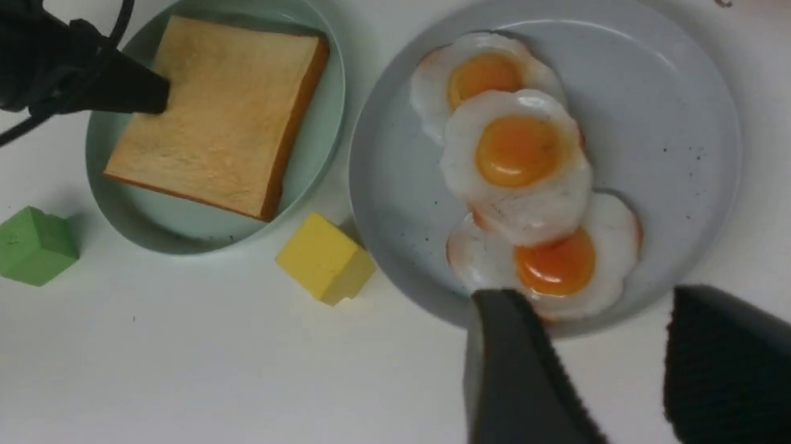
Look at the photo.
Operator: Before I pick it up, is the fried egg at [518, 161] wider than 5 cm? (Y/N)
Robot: Y
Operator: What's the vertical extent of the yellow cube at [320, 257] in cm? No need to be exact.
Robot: 4 cm
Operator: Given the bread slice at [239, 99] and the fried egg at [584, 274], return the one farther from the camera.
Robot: the bread slice
